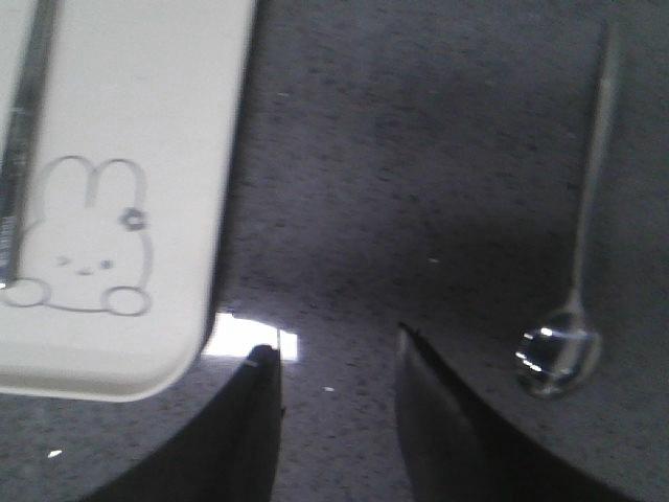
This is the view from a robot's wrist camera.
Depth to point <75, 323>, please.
Maybe 9.4 in.
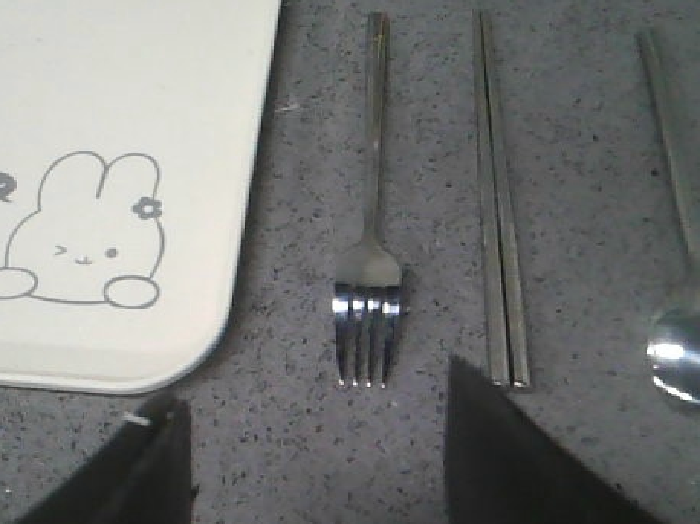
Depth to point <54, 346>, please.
Maybe 10.4 in.
